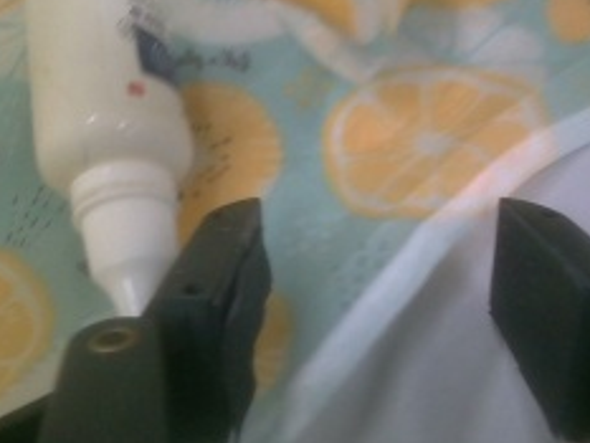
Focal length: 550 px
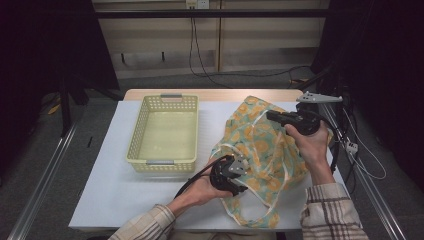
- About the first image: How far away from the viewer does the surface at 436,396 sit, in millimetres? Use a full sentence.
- The range from the camera to the surface at 436,396 is 104 mm.
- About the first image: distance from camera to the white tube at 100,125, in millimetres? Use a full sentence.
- The camera is separated from the white tube at 100,125 by 107 mm.
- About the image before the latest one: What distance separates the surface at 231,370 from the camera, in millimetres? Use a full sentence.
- Along the camera's viewing axis, the surface at 231,370 is 74 mm out.
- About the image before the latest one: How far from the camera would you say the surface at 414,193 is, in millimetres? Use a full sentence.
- From the lens, the surface at 414,193 is about 117 mm away.
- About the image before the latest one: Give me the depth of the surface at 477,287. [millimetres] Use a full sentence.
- The distance between the camera and the surface at 477,287 comes out to 111 mm.
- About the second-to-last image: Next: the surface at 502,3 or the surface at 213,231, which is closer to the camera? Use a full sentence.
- Looking at the surface at 502,3 and the surface at 213,231, the camera sits closer to the surface at 213,231.
